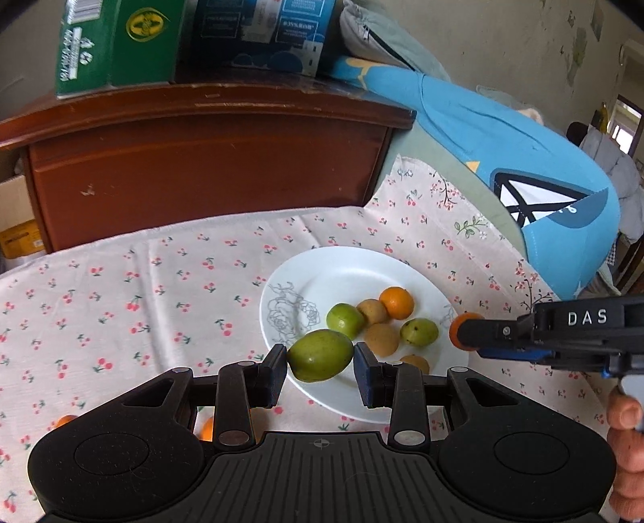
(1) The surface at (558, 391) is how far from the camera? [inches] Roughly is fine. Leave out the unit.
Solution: 10
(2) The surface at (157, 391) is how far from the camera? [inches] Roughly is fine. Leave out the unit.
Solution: 3
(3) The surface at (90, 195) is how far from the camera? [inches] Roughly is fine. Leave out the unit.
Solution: 9
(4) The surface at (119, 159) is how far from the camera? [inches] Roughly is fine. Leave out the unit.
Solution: 9
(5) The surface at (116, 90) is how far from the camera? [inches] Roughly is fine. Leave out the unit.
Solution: 7
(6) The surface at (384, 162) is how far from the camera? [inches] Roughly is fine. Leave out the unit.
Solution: 17
